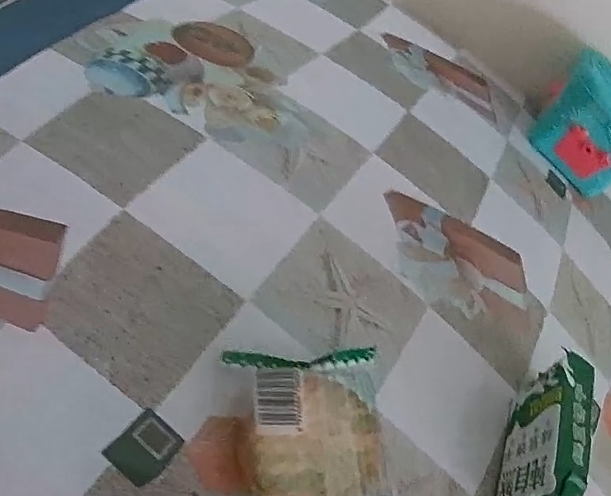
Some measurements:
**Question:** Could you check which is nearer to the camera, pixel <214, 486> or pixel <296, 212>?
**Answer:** pixel <214, 486>

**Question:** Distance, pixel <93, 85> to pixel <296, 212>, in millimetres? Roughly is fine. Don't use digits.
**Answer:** one hundred twenty-seven millimetres

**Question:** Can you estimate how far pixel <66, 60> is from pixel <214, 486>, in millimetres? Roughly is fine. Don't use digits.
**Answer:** two hundred thirty-six millimetres

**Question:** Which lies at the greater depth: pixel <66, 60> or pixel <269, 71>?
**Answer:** pixel <269, 71>

